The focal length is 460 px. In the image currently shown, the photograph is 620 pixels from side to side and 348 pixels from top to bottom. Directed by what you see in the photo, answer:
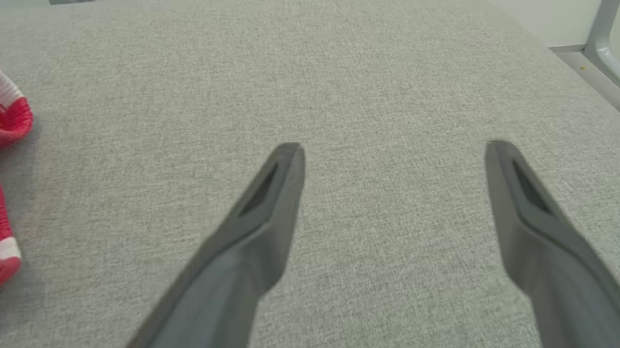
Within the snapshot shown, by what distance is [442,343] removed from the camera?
19.6cm

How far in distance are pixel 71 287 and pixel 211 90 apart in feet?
0.473

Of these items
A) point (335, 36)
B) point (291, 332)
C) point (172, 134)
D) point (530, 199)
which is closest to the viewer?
point (530, 199)

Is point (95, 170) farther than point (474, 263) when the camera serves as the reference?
Yes

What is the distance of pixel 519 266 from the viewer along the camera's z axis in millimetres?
85

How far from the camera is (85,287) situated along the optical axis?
21.6 centimetres

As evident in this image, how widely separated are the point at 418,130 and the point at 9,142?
0.226 meters

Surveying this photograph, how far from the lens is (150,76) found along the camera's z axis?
1.054ft

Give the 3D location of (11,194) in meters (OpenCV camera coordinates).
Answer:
(-0.148, 0.009, 0.249)

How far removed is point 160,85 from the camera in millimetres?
313

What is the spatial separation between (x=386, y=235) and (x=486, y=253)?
50 millimetres

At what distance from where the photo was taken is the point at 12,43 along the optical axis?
35.6cm

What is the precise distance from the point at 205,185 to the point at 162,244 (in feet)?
0.125

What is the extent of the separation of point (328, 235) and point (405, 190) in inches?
2.01

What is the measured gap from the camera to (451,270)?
0.218 metres

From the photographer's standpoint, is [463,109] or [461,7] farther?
[461,7]

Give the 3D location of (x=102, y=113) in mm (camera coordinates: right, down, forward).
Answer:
(-125, -38, 292)

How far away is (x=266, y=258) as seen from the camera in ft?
0.292

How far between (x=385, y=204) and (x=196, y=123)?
0.414 ft

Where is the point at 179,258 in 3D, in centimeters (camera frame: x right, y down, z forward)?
(-5.9, 3.8, 22.4)

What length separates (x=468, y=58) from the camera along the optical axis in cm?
35.1

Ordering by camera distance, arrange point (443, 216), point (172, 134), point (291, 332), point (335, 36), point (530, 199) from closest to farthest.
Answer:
1. point (530, 199)
2. point (291, 332)
3. point (443, 216)
4. point (172, 134)
5. point (335, 36)

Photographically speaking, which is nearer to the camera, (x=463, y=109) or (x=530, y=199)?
(x=530, y=199)
